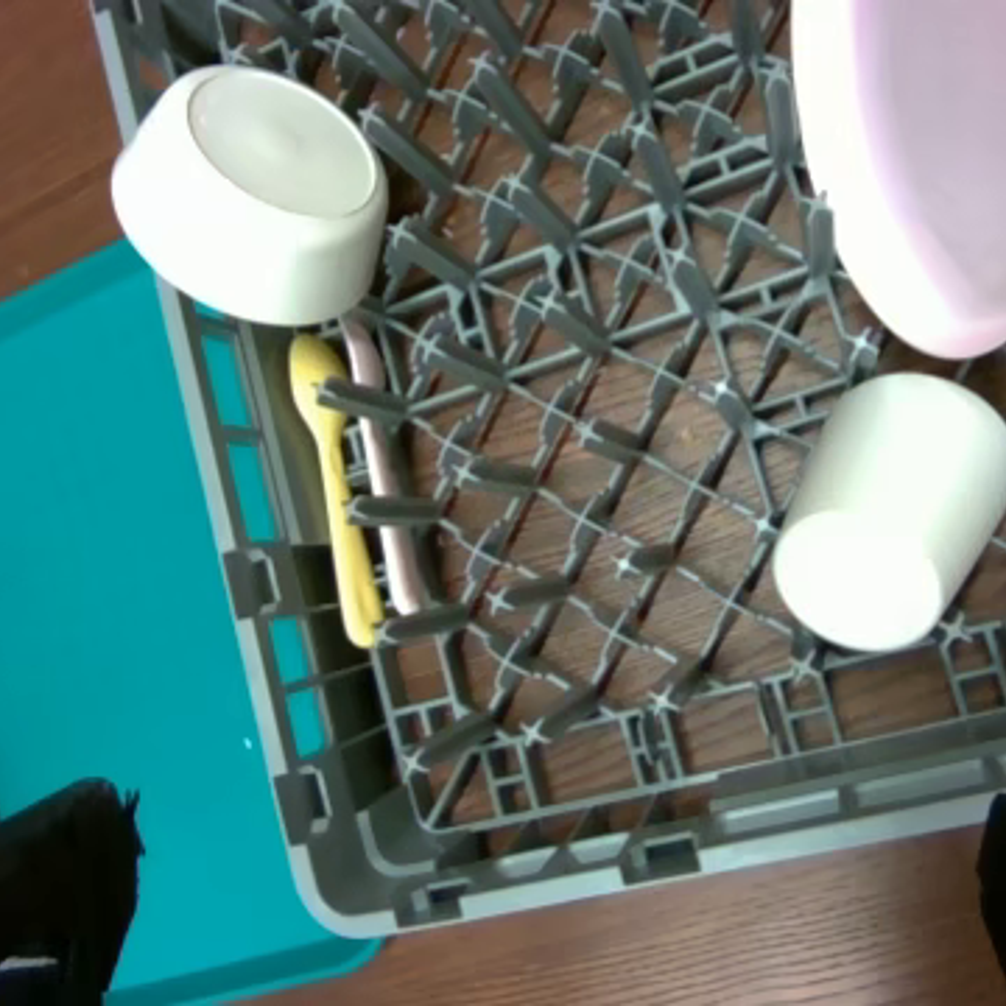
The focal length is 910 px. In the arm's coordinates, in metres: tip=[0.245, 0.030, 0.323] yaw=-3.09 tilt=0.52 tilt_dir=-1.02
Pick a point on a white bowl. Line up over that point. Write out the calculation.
White bowl: at (250, 197)
Spot straight below the gripper: (749, 593)
Offset right in the picture ≈ -0.187 m
Offset up in the picture ≈ 0.159 m
Picture right, in the arm's axes = (cos(yaw), sin(yaw)) = (cos(-3.09), sin(-3.09)) = (-0.999, -0.052)
Picture up, in the arm's axes = (-sin(yaw), cos(yaw)) = (0.052, -0.999)
Move = offset right * picture right + offset up * picture up = -0.187 * (-0.999, -0.052) + 0.159 * (0.052, -0.999) = (0.195, -0.149) m
Goal = tip + move = (0.245, 0.030) + (0.195, -0.149) = (0.440, -0.119) m
Length of the move = sqrt(0.195^2 + (-0.149)^2) = 0.245 m
Already lined up (within 0.02 m)? 0.245 >= 0.02, so no
